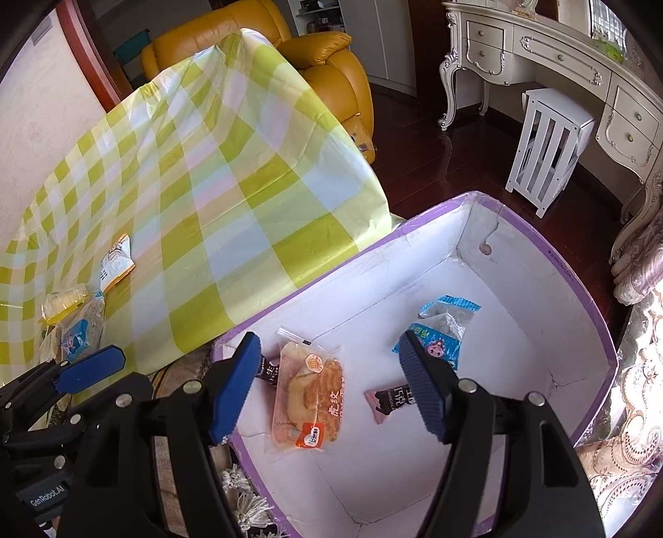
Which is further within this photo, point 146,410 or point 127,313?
point 127,313

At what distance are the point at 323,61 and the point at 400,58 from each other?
0.98 meters

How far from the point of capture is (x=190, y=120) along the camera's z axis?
0.36 metres

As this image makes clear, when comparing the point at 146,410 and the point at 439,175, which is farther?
the point at 439,175

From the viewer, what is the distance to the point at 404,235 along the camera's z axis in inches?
8.86

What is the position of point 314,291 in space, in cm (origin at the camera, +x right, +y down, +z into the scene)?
(-1.4, 1.6, 22.6)

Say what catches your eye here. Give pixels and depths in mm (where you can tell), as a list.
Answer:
- pink chocolate bar (385,404): 244 mm
- blue packet (444,331): 237 mm
- purple-rimmed white cardboard box (539,257): 189 mm
- clear-wrapped pastry (309,393)

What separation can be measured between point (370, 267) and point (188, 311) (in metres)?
0.17

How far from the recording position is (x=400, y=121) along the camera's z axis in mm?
1343

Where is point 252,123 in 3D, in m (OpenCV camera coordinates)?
(-0.097, -0.187, 0.270)

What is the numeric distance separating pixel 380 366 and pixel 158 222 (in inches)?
12.80

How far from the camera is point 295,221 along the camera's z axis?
0.21m

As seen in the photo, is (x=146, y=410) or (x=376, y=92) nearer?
(x=146, y=410)

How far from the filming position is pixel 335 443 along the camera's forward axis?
233 mm

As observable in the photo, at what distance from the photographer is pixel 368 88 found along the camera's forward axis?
34.03 inches

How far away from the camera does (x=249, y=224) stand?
22.4cm

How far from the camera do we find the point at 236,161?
11.15 inches

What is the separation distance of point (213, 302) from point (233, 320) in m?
0.02
